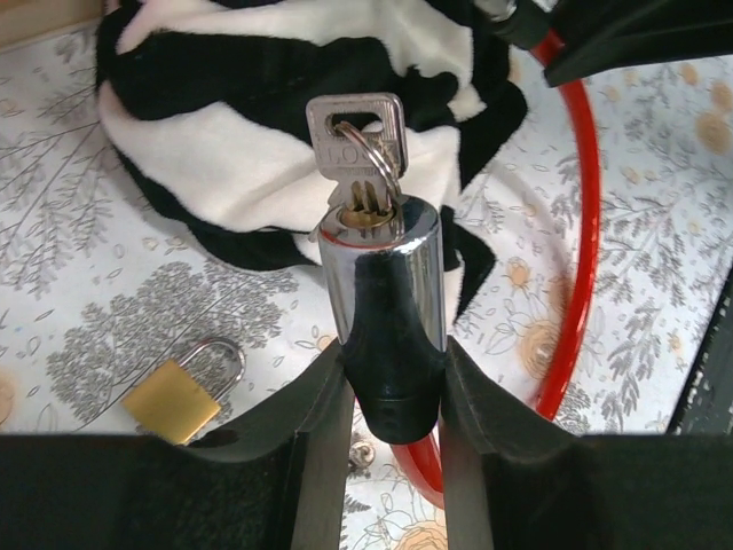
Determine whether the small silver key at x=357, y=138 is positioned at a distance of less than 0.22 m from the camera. Yes
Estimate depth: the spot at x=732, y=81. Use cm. 41.7
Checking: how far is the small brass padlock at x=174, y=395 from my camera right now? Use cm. 25.1
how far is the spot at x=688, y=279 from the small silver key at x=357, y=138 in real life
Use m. 0.365
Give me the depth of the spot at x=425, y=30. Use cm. 28.2
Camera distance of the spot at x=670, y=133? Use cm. 38.6
